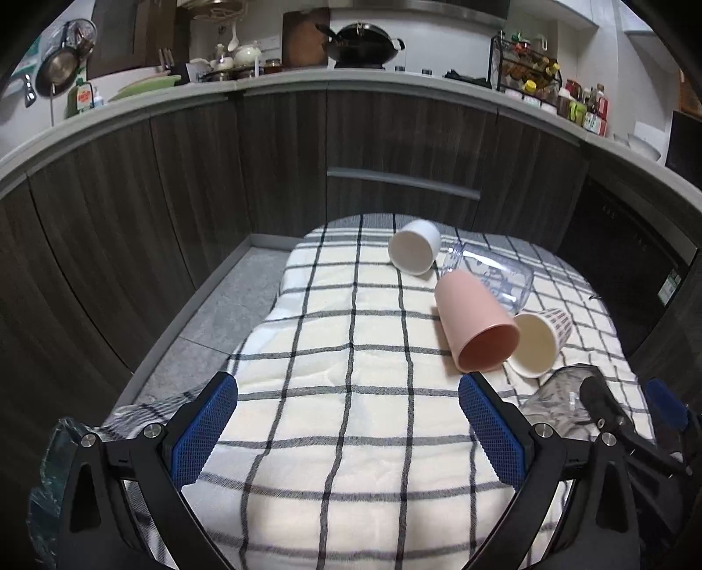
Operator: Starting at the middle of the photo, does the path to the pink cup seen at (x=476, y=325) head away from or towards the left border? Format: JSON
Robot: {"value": "away from"}
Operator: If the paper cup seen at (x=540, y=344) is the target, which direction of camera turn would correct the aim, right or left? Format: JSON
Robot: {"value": "right"}
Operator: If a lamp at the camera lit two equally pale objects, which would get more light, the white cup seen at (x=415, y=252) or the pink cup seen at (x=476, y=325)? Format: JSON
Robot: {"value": "the pink cup"}
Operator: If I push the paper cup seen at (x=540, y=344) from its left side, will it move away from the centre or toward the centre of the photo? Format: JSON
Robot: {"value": "away from the centre"}
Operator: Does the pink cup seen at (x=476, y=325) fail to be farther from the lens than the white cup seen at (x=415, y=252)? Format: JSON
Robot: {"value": "yes"}
